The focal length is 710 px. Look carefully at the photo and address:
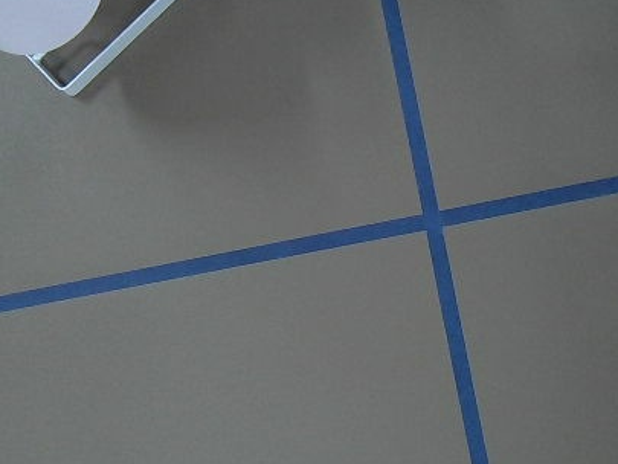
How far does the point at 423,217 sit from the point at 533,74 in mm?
108

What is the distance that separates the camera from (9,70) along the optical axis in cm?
46.1

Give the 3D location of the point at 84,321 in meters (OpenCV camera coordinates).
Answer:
(-0.139, 0.056, 0.446)

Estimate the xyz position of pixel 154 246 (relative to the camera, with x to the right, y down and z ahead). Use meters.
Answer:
(-0.095, 0.009, 0.444)

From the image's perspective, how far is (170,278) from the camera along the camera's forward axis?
44.2 centimetres

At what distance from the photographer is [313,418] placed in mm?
427

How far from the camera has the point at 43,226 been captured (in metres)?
0.453

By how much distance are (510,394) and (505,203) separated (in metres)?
0.114

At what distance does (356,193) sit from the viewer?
17.02 inches

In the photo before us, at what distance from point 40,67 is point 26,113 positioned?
0.031 meters

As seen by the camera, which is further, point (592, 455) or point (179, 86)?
point (179, 86)

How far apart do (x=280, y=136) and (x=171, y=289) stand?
11.5 cm

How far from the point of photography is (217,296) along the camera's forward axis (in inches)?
17.24

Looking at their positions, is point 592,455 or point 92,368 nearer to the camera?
point 592,455

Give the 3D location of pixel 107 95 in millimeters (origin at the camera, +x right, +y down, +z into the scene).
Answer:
(-125, -85, 454)

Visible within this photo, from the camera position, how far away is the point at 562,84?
0.422m

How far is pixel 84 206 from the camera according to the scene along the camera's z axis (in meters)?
0.451

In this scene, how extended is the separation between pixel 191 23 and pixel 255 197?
4.55 inches

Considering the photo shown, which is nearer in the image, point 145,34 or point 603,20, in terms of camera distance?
point 603,20

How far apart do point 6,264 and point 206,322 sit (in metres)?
0.132

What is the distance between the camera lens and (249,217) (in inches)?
17.28
